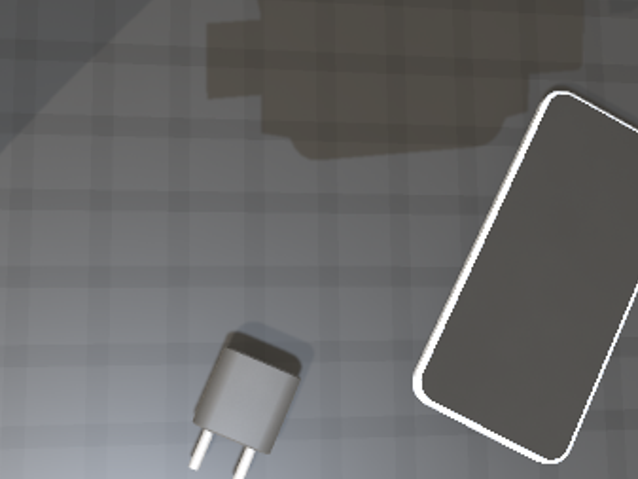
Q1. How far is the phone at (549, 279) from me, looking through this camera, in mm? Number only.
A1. 384

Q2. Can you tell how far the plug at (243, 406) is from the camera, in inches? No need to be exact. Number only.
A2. 14

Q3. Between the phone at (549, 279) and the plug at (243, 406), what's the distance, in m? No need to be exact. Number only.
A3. 0.15

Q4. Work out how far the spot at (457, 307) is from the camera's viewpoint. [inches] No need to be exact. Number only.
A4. 15

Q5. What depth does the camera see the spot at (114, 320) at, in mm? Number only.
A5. 360

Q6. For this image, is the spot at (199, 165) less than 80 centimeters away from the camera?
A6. yes

